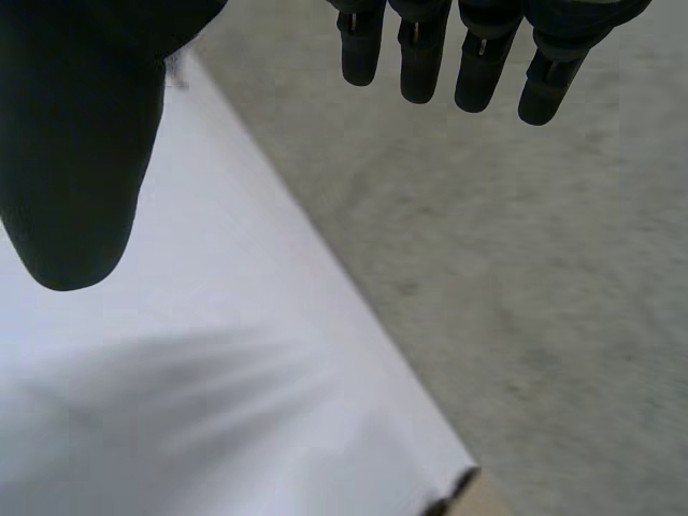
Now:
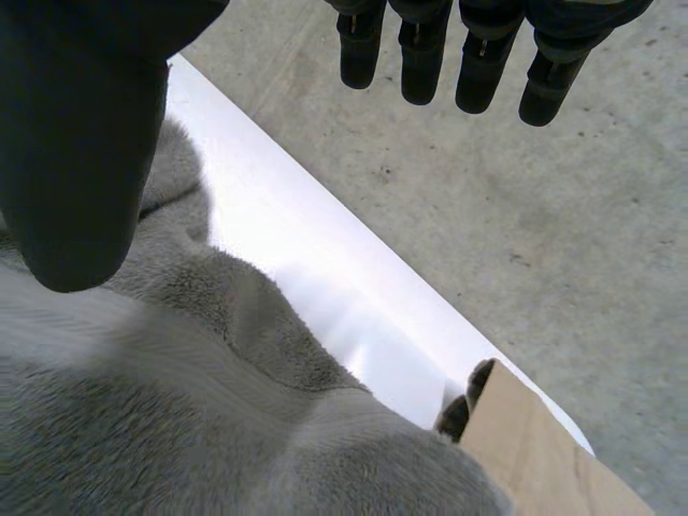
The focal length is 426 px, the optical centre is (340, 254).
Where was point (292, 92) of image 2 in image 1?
[344, 203]
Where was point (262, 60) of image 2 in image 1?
[325, 172]
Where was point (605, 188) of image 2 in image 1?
[604, 343]
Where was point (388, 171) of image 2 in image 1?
[411, 285]
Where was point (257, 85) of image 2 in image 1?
[315, 190]
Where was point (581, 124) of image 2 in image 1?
[586, 281]
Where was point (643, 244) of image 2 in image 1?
[636, 403]
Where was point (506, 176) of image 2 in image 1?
[516, 313]
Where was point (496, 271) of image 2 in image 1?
[494, 399]
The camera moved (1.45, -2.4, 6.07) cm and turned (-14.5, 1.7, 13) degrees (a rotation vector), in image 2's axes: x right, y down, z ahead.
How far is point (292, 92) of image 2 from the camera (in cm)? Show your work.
Same point in image 1: (344, 203)
Lens distortion: small
Corrected for the turn = (344, 203) rotated by (14.5, -1.7, -13) degrees = (306, 91)
Shift in x = 306 - 292 = 14 px
Pixels from centre = 306 - 340 = -34 px
Depth = (focal length * move right - pixels from centre * move ahead) / shift = (426 * 1.45 - (-34) * 6.07) / 14 = (617.7 - (-206.38)) / 14 = 824.08 / 14 = 58.9 cm
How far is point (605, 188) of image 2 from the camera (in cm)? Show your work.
Same point in image 1: (604, 343)
Lens distortion: small
Corrected for the turn = (604, 343) rotated by (14.5, -1.7, -13) degrees = (587, 176)
Shift in x = 587 - 605 = -18 px
Pixels from centre = 587 - 340 = 247 px
Depth = (focal length * move right - pixels from centre * move ahead) / shift = (426 * 1.45 - 247 * 6.07) / (-18) = (617.7 - 1499.29) / (-18) = -881.59 / (-18) = 49.0 cm
